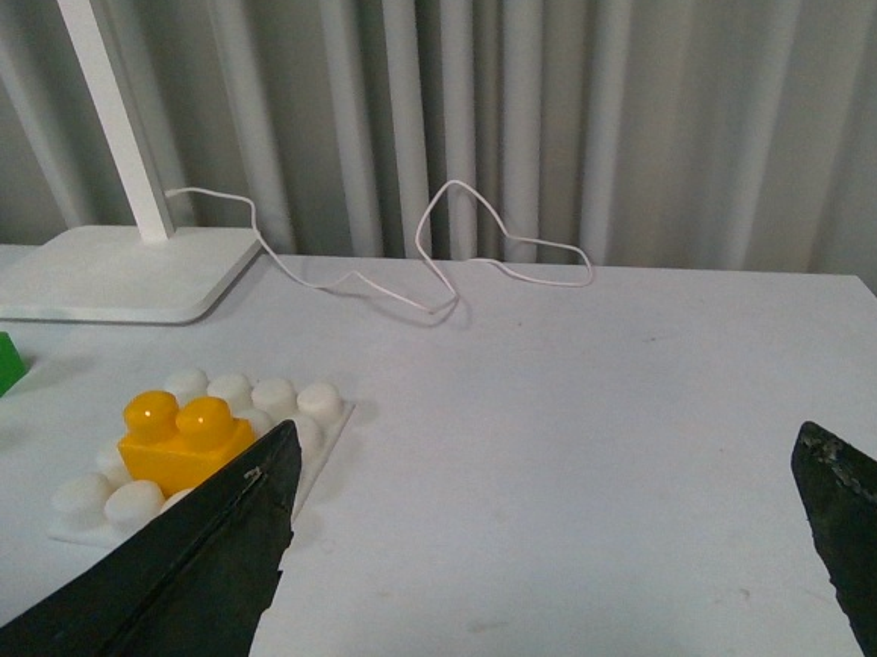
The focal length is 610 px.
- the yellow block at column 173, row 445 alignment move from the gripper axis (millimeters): left: 171 / down: 152
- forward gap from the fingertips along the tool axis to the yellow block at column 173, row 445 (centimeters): 15.6
